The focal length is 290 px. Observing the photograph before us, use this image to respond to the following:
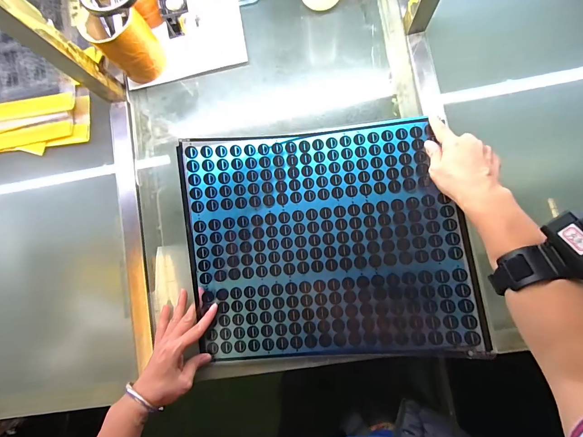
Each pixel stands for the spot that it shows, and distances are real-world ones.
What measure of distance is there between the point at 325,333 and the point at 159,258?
11.53 inches

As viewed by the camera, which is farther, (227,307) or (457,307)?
(227,307)

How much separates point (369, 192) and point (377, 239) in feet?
0.237

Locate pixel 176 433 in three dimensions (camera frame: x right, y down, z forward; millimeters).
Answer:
(-497, 932, 1274)

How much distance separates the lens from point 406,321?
414 millimetres

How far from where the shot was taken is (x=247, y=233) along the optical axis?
462mm

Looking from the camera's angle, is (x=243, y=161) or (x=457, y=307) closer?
(x=457, y=307)

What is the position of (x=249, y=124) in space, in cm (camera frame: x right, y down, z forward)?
(-7.0, -15.5, 48.5)

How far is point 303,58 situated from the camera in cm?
49.5

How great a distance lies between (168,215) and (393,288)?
376mm

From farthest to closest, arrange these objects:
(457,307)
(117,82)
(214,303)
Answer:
(117,82) > (214,303) > (457,307)

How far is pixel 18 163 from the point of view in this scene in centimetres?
104.7

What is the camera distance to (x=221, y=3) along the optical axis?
0.503 meters

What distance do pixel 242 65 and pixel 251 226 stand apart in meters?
0.273

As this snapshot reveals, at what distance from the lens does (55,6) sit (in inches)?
20.94

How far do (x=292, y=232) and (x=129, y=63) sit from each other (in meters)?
0.374

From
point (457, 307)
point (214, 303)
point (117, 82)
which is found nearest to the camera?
point (457, 307)

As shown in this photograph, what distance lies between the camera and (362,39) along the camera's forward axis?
19.25 inches

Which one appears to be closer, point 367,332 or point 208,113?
point 367,332

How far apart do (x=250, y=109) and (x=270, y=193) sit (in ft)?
0.490

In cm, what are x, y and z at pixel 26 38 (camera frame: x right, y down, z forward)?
(-30.9, -21.0, 34.4)

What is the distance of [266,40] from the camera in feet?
1.627

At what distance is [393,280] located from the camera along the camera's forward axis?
1.410ft
